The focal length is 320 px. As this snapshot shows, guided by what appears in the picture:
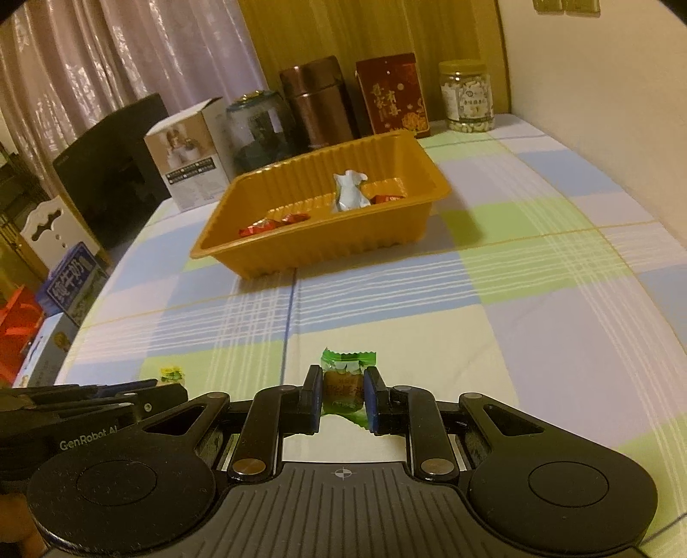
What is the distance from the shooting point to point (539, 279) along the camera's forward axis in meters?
0.25

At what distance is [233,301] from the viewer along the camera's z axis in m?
0.34

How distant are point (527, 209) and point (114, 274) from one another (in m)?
0.66

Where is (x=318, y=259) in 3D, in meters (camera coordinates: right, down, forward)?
(-0.028, -0.039, 0.340)

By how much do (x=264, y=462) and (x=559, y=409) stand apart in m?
0.20

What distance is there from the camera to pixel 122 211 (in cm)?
75.3

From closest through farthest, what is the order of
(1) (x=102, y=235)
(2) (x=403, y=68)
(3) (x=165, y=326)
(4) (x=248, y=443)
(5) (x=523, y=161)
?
(4) (x=248, y=443), (3) (x=165, y=326), (5) (x=523, y=161), (2) (x=403, y=68), (1) (x=102, y=235)

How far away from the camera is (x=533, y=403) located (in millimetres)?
179

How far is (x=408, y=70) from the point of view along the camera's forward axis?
1.446 feet

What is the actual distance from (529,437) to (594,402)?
0.548 ft

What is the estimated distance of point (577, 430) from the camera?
15.4cm

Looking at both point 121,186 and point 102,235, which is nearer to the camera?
point 121,186

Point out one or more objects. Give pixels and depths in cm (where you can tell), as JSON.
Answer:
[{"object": "orange tray", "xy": [309, 253], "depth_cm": 33.0}, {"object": "green wrapped candy", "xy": [346, 378], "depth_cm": 12.8}, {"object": "dark chair", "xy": [112, 168], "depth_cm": 65.1}, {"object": "yellow candy", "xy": [173, 374]}]

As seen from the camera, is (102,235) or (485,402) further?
(102,235)

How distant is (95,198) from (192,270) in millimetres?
659

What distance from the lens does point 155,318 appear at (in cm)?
35.3

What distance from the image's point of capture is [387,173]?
433 mm

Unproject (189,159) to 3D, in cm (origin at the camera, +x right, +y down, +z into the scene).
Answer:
(-28.1, -24.9, 49.6)
